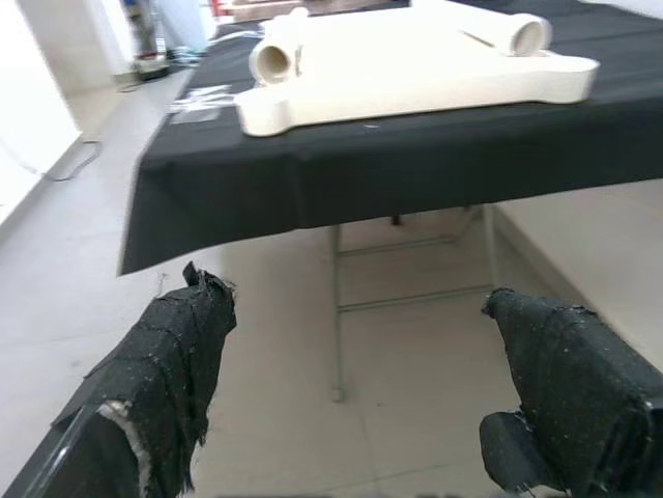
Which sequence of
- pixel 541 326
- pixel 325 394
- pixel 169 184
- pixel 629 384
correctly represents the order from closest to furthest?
pixel 629 384 → pixel 541 326 → pixel 169 184 → pixel 325 394

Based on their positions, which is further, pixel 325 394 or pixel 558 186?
pixel 325 394

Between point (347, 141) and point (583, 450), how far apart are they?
40.5 cm

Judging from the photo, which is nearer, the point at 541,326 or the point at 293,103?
the point at 541,326

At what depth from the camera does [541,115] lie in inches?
18.13

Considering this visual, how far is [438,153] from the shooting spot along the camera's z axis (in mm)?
457

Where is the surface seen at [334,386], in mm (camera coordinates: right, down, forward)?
(-6, 330, 1024)

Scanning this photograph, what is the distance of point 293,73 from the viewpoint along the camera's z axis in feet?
1.636

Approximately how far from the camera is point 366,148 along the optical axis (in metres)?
0.448

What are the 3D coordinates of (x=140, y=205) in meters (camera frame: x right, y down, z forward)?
(-0.203, -0.045, 0.439)

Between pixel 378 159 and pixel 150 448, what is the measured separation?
16.34 inches

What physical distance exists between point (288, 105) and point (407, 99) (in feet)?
0.427

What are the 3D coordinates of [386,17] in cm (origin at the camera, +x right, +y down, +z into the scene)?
(9.9, -45.7, 83.5)

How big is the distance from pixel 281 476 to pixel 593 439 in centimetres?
90.2

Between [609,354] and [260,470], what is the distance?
3.036 feet

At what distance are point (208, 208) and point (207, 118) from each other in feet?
0.440

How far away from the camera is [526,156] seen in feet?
1.545

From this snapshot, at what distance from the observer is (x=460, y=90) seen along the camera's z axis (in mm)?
466

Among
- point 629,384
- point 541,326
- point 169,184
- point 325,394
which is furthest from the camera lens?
point 325,394

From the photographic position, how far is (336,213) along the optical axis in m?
0.479

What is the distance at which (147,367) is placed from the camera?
0.066 meters

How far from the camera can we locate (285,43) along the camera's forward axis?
1.572 ft
